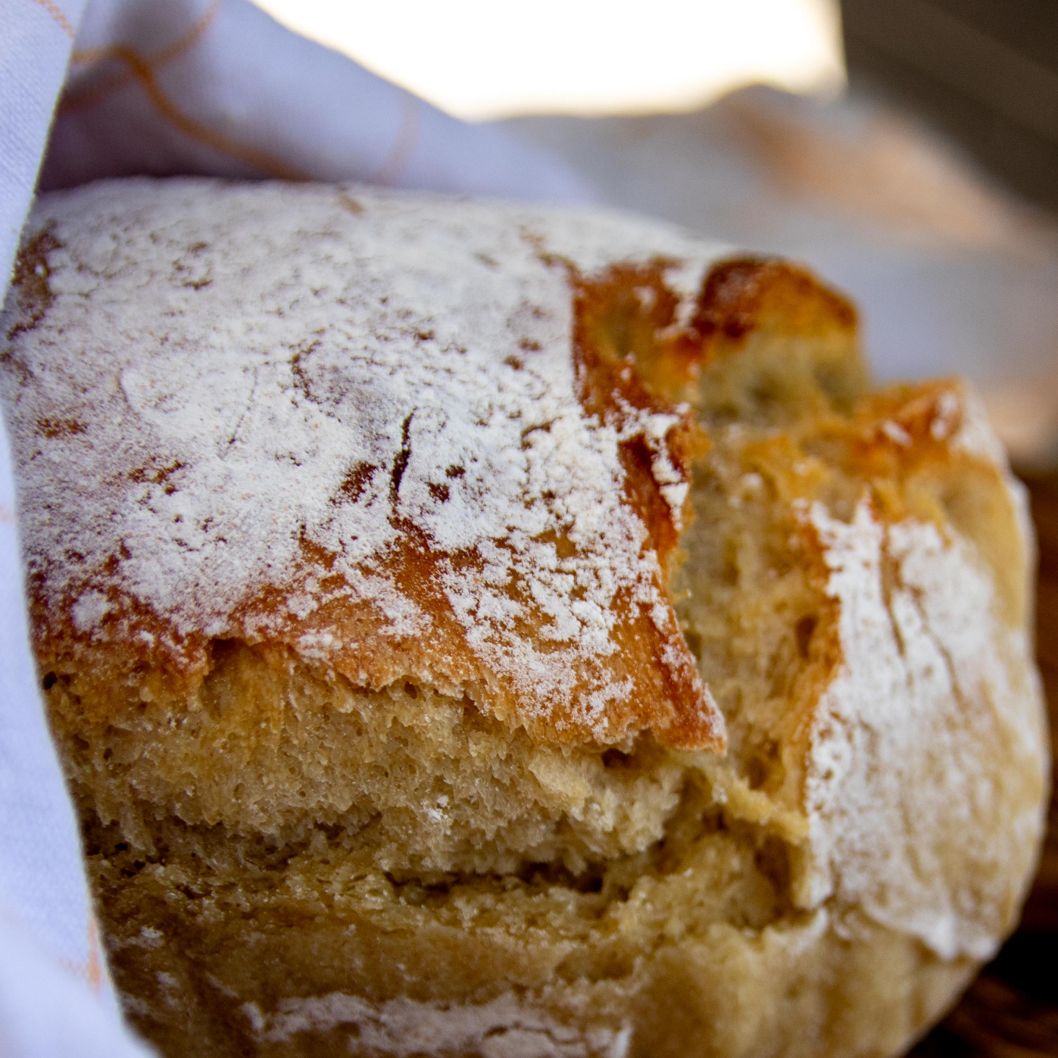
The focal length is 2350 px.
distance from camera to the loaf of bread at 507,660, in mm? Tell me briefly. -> The depth of the loaf of bread at 507,660 is 321 mm.
